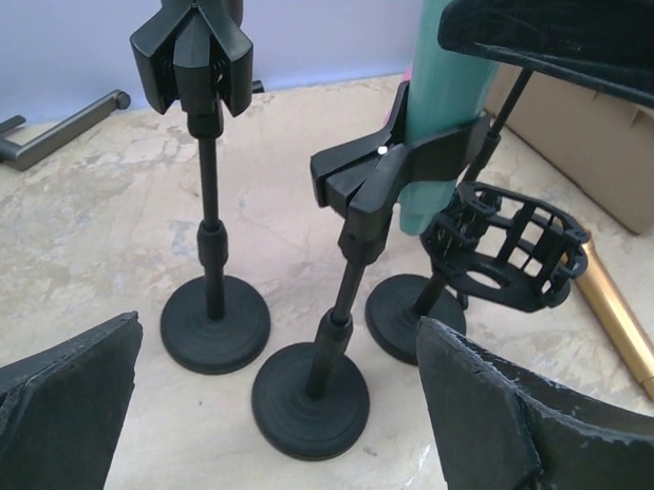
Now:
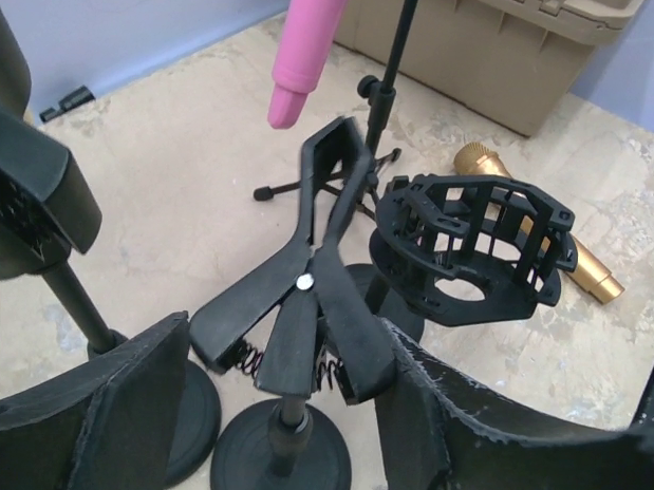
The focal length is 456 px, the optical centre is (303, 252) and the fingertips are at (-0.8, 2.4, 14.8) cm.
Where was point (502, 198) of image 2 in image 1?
[545, 223]
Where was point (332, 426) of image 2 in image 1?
[361, 380]
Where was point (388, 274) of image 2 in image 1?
[428, 245]
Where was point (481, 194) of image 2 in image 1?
[525, 212]
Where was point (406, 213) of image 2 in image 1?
[455, 199]
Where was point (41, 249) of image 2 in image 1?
[214, 103]
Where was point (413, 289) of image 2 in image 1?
[444, 258]
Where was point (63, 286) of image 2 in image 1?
[209, 162]
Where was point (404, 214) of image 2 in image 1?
[453, 199]
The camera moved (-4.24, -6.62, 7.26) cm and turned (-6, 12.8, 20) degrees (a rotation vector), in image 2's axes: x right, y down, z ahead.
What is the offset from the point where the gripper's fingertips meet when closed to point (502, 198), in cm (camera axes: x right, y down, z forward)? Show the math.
Same point in image 1: (545, 223)
Lens distortion: small
With the camera's turn undone = (545, 223) rotated by (6, -12.8, -20) degrees = (401, 120)
Disparity in x = 401 - 502 = -101 px
Pixels from centre = 401 - 303 = 98 px
Depth = (focal length * move right - pixels from centre * move ahead) / disparity = (456 * (-4.24) - 98 * 7.26) / (-101) = (-1933.44 - 711.48) / (-101) = -2644.92 / (-101) = 26.2 cm
Right of the camera = (x - centre x) * depth / focal length = (502 - 303) * 26.2 / 456 = 11.4 cm
Down from the camera = (y - centre y) * depth / focal length = (198 - 252) * 26.2 / 456 = -3.1 cm
Offset = (right, down, depth) - fingertips = (11.4, -3.1, 26.2) - (-0.8, 2.4, 14.8) = (12.2, -5.5, 11.4) cm
Would the fingertips close on that exact spot? no
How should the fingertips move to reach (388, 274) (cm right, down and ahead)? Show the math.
Same point in image 1: (428, 245)
Lens distortion: small
With the camera's turn undone = (428, 245) rotated by (6, -12.8, -20) degrees = (308, 175)
Disparity in y = 175 - 274 = -99 px
Pixels from centre = 175 - 252 = -77 px
Depth = (focal length * move down - pixels from centre * move ahead) / disparity = (456 * (-6.62) - (-77) * 7.26) / (-99) = (-3018.72 - (-559.02)) / (-99) = -2459.7 / (-99) = 24.8 cm
Right of the camera = (x - centre x) * depth / focal length = (388 - 303) * 24.8 / 456 = 4.6 cm
Down from the camera = (y - centre y) * depth / focal length = (274 - 252) * 24.8 / 456 = 1.2 cm
Offset = (right, down, depth) - fingertips = (4.6, 1.2, 24.8) - (-0.8, 2.4, 14.8) = (5.4, -1.2, 10.0) cm
Would the fingertips close on that exact spot? no
